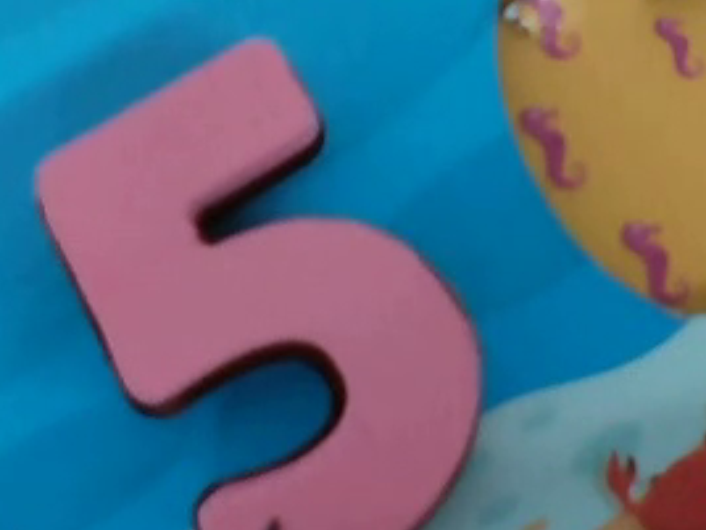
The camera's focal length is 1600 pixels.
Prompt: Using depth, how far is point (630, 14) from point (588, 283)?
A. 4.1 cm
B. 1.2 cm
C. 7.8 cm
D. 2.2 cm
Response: D

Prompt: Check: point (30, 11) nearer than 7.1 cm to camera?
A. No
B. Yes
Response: A

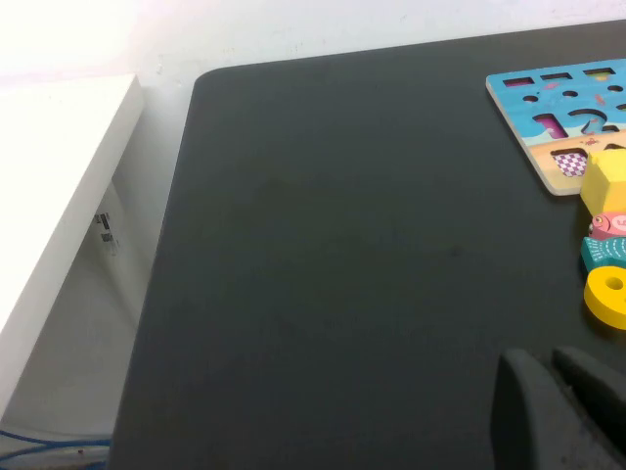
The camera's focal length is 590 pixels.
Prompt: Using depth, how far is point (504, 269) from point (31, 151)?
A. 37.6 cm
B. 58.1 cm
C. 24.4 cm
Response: A

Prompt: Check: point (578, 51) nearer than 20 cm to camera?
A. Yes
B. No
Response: B

